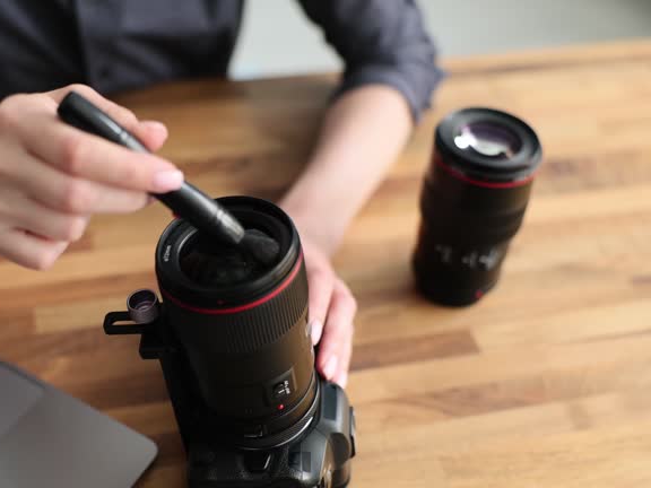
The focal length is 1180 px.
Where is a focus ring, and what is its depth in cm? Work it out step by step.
Location: (242, 321)
Opposite edges: (179, 336), (306, 305)
Apparent size = √((306 - 179)² + (336 - 305)²) = 131 px
Physical size ≈ 7.8 cm
Depth = focal length × physical size / apparent size = 1180 × 7.8 / 131 = 70.3 cm
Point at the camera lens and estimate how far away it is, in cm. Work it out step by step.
Location: (242, 325)
Opposite edges: (219, 199), (274, 445)
Apparent size = √((274 - 219)² + (445 - 199)²) = 252 px
Physical size ≈ 15.2 cm
Depth = focal length × physical size / apparent size = 1180 × 15.2 / 252 = 71.2 cm
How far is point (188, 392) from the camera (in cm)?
78.9
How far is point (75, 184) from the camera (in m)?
0.711
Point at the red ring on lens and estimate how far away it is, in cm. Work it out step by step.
Location: (245, 305)
Opposite edges: (181, 307), (301, 268)
Apparent size = √((301 - 181)² + (307 - 268)²) = 126 px
Physical size ≈ 7.4 cm
Depth = focal length × physical size / apparent size = 1180 × 7.4 / 126 = 69.3 cm
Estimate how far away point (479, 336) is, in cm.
93.6
